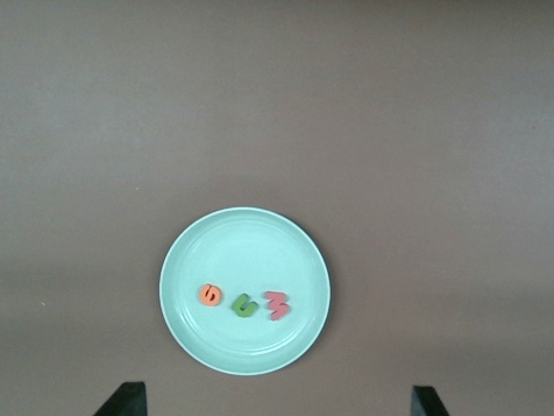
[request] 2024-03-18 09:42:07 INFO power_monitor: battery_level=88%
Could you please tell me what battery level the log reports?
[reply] The log reports a battery level of 88%.
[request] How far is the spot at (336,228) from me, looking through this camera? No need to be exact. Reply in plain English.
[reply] Looks like 21 inches.
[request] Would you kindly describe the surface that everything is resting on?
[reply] It is a plain, smooth, greyish-brown surface.
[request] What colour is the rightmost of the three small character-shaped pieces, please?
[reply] Pinkish red.
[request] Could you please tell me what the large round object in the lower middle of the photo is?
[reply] A plate.
